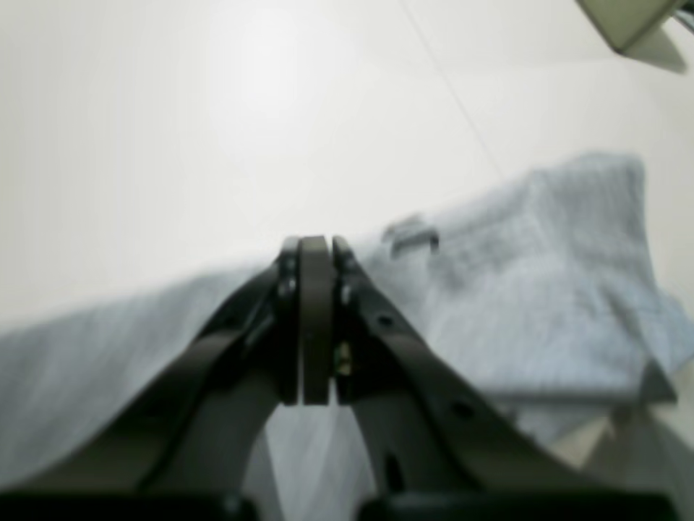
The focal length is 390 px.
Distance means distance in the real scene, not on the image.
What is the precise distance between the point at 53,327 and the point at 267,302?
146 mm

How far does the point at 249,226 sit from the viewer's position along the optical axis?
0.22 m

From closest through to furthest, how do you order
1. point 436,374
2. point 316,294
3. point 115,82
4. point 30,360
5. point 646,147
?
point 436,374
point 316,294
point 30,360
point 115,82
point 646,147

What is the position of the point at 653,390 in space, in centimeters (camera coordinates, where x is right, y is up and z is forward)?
(17.5, -7.5, 24.1)

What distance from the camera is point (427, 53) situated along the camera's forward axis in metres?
0.33

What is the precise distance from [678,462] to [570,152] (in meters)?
0.22

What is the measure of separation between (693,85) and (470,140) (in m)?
0.31

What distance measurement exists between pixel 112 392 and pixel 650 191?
40.8 centimetres

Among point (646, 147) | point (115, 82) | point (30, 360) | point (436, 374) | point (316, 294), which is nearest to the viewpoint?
point (436, 374)

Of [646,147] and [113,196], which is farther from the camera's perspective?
[646,147]

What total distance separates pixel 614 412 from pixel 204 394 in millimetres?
257

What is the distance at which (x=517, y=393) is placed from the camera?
211 millimetres

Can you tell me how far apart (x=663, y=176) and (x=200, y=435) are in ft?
1.39

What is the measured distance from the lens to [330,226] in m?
0.23

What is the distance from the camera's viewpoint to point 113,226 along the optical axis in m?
0.20

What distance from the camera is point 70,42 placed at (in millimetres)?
239

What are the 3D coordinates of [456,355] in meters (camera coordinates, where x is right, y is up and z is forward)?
(0.055, -0.049, 0.207)

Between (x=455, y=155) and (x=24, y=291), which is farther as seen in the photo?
(x=455, y=155)

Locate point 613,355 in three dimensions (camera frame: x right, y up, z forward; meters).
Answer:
(0.151, -0.055, 0.238)

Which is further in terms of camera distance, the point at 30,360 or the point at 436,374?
the point at 30,360

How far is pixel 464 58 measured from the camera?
13.37 inches

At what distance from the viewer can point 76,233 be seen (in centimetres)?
19.1

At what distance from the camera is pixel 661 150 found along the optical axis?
0.37m
